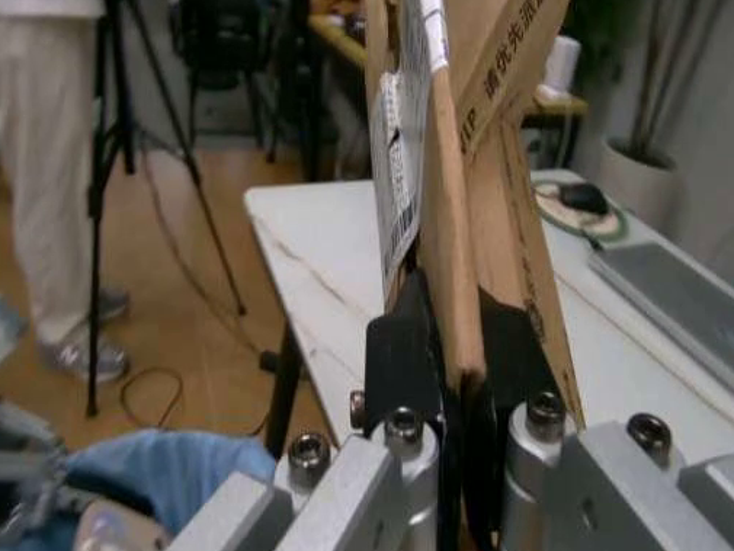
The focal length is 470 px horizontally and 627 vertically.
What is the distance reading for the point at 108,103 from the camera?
139.1 centimetres

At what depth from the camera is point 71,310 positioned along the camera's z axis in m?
1.440

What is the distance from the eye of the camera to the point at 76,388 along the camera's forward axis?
1.474 meters

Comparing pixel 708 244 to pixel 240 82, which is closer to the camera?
pixel 708 244

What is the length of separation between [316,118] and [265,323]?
0.867 meters

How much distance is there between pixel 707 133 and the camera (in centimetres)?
228.5

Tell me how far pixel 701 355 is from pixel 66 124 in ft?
4.654

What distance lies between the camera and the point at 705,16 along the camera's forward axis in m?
2.200

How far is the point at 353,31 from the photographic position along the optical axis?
1.920 meters

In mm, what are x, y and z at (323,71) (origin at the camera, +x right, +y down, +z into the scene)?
(-201, -716, 2230)

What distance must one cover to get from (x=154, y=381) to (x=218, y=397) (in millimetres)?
211

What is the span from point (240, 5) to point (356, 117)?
1.423m

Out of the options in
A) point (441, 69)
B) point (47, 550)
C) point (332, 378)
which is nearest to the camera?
point (441, 69)

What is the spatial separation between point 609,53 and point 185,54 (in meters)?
2.554

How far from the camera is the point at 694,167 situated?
235.2 cm

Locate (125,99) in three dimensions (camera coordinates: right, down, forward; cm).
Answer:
(-70.2, -38.4, 140.3)

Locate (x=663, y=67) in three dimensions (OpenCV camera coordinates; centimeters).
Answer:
(149.9, -78.7, 230.9)

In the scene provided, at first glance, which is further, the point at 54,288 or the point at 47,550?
the point at 54,288

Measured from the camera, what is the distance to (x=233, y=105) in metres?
3.322

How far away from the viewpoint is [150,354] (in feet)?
5.323

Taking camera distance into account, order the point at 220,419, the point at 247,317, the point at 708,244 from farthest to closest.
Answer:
the point at 708,244
the point at 247,317
the point at 220,419

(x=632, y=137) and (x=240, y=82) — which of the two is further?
(x=240, y=82)

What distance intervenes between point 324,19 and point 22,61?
122.7 centimetres
